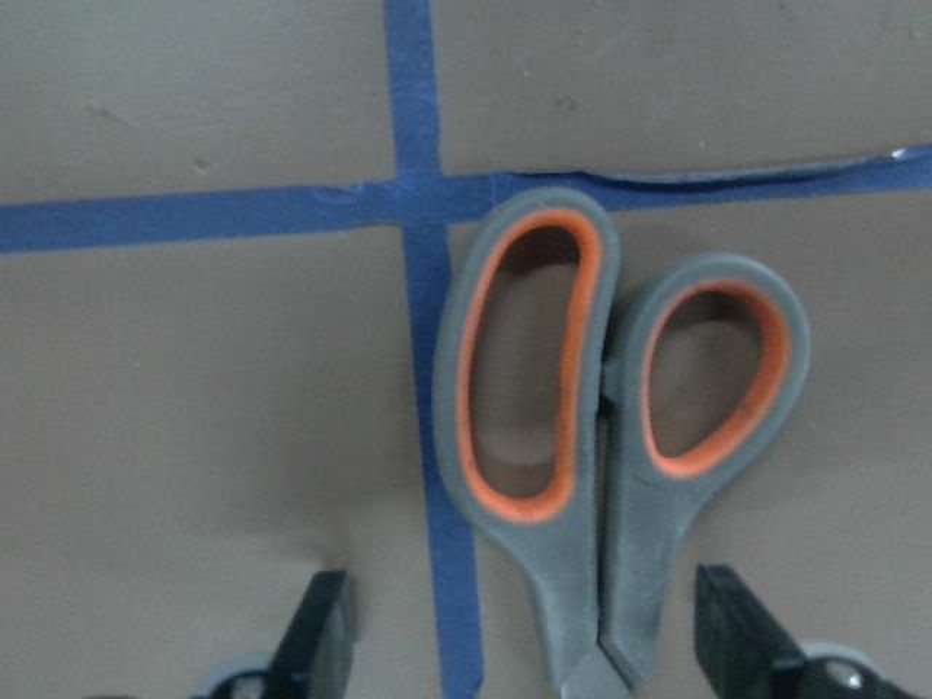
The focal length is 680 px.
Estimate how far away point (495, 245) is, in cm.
13.7
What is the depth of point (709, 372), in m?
0.153
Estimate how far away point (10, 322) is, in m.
0.140
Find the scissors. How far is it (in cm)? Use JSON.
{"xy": [593, 552], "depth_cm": 13.9}
